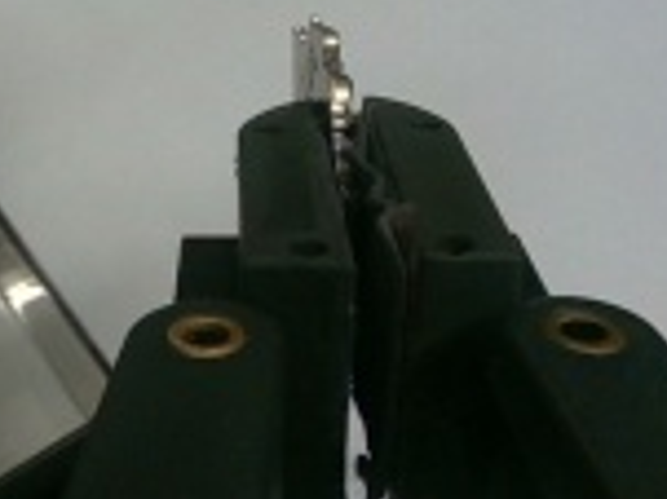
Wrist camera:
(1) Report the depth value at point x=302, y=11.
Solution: 0.281 m
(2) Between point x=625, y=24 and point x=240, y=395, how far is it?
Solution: 0.270 m
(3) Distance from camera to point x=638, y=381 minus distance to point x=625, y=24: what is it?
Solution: -0.235 m
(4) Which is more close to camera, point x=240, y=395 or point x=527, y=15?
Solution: Point x=240, y=395
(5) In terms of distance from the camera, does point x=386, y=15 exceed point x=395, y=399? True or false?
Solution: True
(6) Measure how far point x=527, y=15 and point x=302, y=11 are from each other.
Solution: 0.072 m
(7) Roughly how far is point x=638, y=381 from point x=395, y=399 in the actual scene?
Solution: 0.020 m
